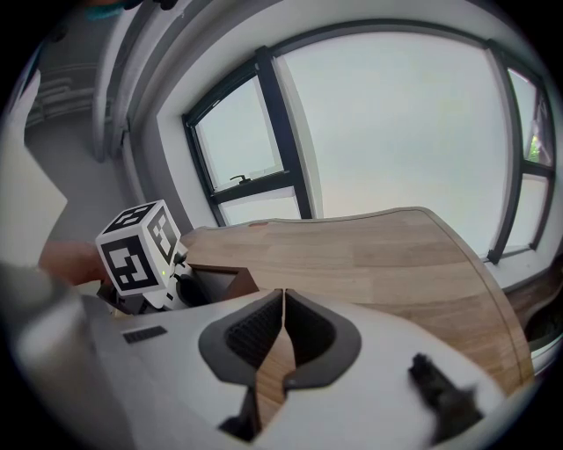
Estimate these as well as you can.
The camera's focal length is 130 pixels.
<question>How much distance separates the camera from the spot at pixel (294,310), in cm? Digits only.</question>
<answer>8.9</answer>
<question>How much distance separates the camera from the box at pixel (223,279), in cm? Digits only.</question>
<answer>17.0</answer>
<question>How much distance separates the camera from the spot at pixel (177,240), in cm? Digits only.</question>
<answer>14.7</answer>
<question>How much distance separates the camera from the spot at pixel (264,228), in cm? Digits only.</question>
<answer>55.1</answer>
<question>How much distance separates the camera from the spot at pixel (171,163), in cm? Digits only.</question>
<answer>86.3</answer>
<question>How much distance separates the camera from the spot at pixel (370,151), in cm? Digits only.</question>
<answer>62.0</answer>
